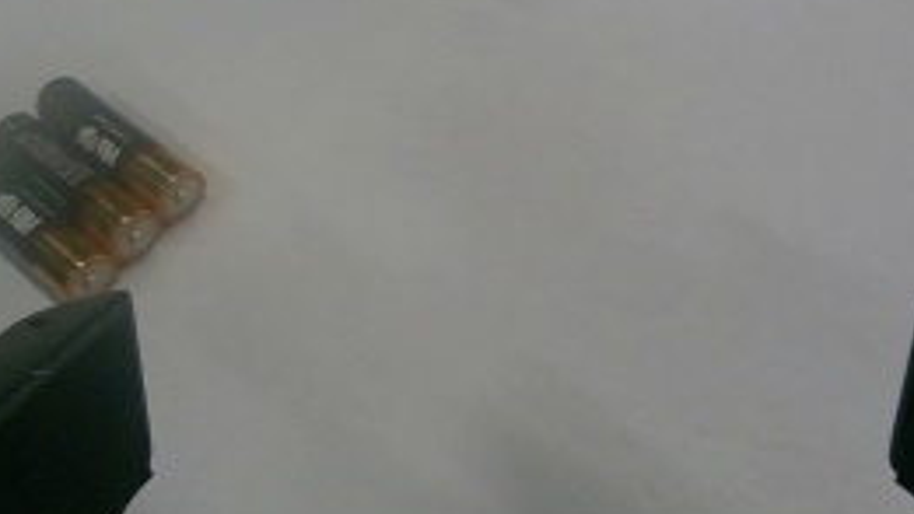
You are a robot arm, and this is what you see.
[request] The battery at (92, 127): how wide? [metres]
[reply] 0.014
